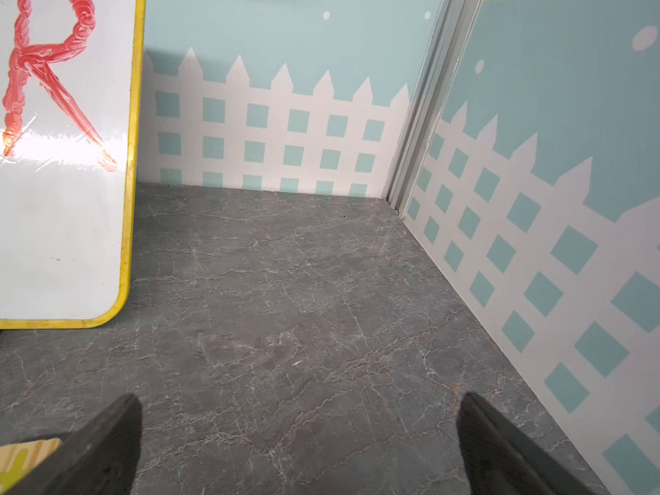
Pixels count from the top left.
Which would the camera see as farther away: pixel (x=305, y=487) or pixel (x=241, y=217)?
Of pixel (x=305, y=487) and pixel (x=241, y=217), the more remote from the camera is pixel (x=241, y=217).
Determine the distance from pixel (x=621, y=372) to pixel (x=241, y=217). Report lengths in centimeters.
The direct distance between pixel (x=621, y=372) and pixel (x=241, y=217) works out to 38.0 cm.
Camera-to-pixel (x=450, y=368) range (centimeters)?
The camera is separated from pixel (x=450, y=368) by 28.8 cm.
